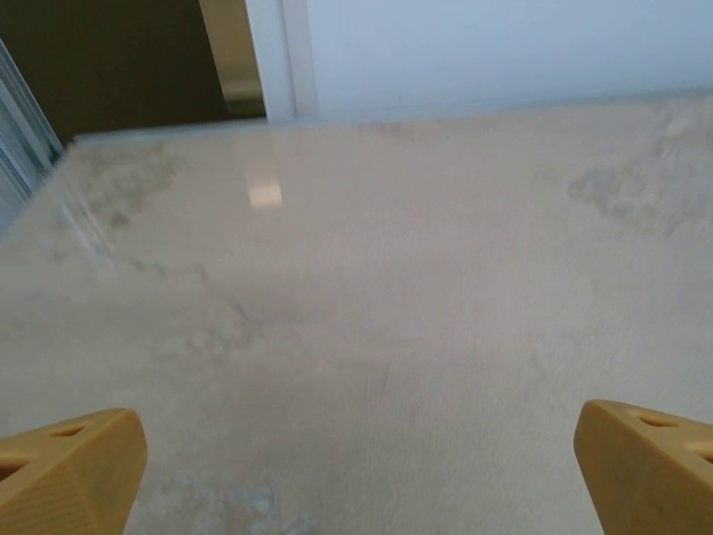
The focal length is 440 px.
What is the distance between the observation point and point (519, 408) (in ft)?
0.715

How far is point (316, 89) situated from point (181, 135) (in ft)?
0.574

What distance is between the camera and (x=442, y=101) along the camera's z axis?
0.544m

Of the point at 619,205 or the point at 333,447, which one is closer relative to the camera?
the point at 333,447

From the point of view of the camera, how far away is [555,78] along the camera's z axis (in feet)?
1.738

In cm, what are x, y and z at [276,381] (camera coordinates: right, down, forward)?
(-4.1, 6.4, 23.6)

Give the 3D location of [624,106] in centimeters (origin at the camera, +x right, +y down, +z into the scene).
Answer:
(28.0, -16.2, 44.1)

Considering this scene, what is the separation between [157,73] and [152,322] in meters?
0.642

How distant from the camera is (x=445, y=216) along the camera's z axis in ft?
1.080

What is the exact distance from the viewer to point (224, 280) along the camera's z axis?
0.294 metres

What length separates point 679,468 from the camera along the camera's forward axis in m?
0.064

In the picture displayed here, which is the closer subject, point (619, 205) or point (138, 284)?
point (138, 284)

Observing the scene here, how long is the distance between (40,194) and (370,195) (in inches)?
11.54

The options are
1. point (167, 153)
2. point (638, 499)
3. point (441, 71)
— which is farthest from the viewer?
point (441, 71)

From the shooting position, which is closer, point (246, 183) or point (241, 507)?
point (241, 507)

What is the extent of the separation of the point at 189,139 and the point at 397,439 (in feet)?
1.192

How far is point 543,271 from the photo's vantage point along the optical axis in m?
0.284

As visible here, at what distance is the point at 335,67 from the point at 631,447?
51.3cm

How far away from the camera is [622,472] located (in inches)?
3.07

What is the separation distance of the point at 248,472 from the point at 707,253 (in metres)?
0.316

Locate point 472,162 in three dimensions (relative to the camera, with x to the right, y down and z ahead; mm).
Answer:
(106, -90, 381)

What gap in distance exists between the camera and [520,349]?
0.795ft

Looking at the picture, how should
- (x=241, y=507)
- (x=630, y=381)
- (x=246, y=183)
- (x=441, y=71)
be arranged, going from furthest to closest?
(x=441, y=71)
(x=246, y=183)
(x=630, y=381)
(x=241, y=507)
